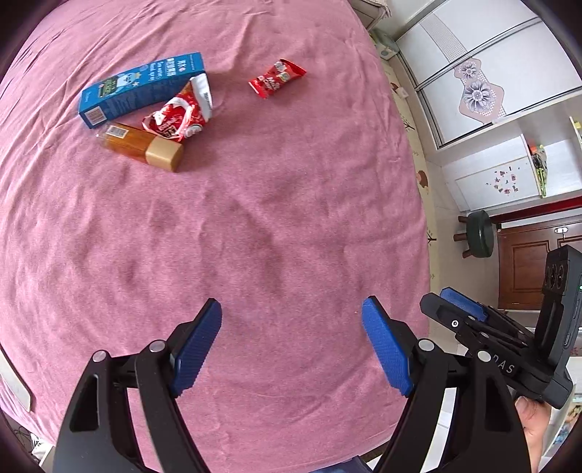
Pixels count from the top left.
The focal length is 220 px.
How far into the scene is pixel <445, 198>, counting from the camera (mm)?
Roughly 1293 millimetres.

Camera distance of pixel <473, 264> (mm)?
Roughly 1406 millimetres.

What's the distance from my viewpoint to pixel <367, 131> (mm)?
Roughly 336 millimetres.

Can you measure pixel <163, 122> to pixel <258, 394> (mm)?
Roughly 339 millimetres.

